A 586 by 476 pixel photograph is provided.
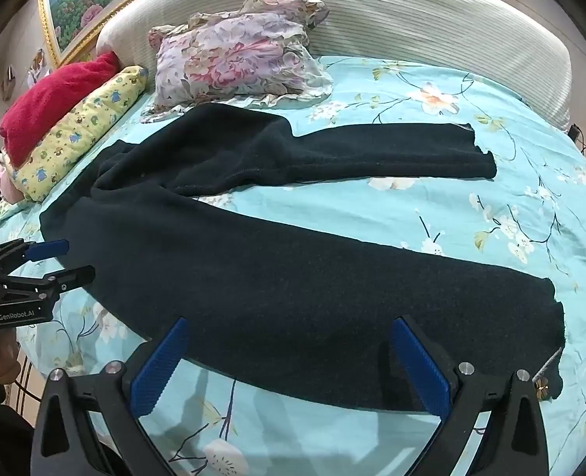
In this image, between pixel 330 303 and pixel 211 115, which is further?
pixel 211 115

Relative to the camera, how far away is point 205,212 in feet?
0.746

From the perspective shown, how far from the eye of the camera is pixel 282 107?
0.381 metres

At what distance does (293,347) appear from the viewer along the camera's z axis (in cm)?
14.4

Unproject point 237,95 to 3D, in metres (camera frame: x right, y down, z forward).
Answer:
(-0.113, -0.293, 0.419)

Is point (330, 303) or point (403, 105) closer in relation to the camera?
point (330, 303)

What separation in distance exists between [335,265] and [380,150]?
15.3 centimetres

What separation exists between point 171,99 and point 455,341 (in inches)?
24.76

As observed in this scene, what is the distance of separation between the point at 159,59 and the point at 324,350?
680mm

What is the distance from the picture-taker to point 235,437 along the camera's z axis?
11.4 cm

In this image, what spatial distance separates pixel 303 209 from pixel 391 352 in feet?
0.487

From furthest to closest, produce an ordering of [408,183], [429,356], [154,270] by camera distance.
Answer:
[408,183]
[154,270]
[429,356]

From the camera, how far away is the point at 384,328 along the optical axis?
0.455 ft

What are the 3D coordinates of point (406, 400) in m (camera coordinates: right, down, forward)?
(0.071, 0.099, 0.111)

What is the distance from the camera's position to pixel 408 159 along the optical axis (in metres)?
0.230

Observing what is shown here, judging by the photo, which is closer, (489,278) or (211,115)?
(489,278)

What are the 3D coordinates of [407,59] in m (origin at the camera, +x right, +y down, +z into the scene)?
(0.246, -0.387, 0.366)

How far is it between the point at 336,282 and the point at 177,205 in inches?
7.26

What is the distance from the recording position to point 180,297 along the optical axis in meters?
0.178

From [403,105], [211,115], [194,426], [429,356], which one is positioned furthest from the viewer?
[403,105]

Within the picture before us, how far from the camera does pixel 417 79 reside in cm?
35.5

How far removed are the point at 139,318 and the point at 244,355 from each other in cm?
10.9

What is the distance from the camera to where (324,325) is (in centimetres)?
14.9
